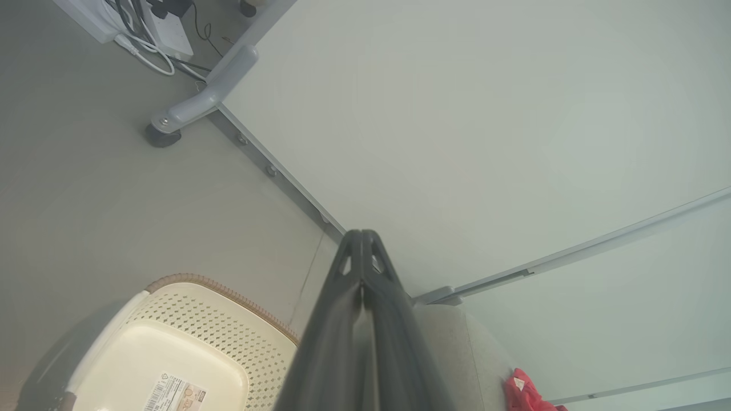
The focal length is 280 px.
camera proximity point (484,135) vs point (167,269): point (167,269)
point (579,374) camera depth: 127.5 centimeters
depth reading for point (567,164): 65.6 centimeters
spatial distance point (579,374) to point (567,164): 123.6 centimeters
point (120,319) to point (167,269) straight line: 21.2 centimeters
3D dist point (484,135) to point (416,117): 16.3 centimeters
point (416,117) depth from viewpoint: 63.1 centimeters
